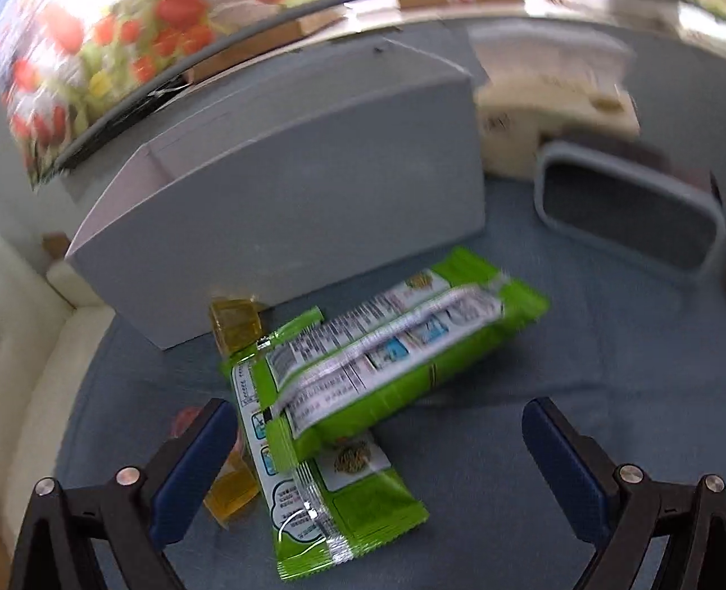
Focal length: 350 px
[request] Say the depth of point (114, 302).
[reply] about 208 mm
[request] Estimate the extra distance from the camera to point (90, 202) compared with point (573, 84).
[reply] about 454 mm
[request] Which object lies further away from the lens, point (640, 138) or point (531, 422)?
[reply] point (640, 138)
[request] between point (442, 359) and point (148, 134) which is further from camera
[reply] point (148, 134)
[request] How far would I have to move to get from point (114, 302) to point (531, 422) in a straight line?
[reply] about 266 mm
[request] Tell me how far it is between point (148, 134) and point (90, 202).
[reply] about 342 mm
[request] What's the as-the-crow-flies distance from point (573, 84) to point (640, 138)?
[reply] about 72 mm
